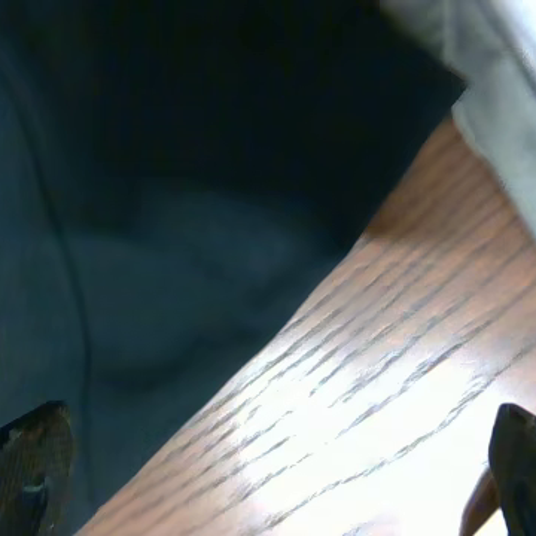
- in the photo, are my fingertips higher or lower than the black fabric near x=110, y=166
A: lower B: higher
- A
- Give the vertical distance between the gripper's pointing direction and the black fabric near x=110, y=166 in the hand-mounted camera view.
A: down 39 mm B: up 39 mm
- B
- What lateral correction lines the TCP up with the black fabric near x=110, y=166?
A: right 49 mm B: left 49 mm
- B
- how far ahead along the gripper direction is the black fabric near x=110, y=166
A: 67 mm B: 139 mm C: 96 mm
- A
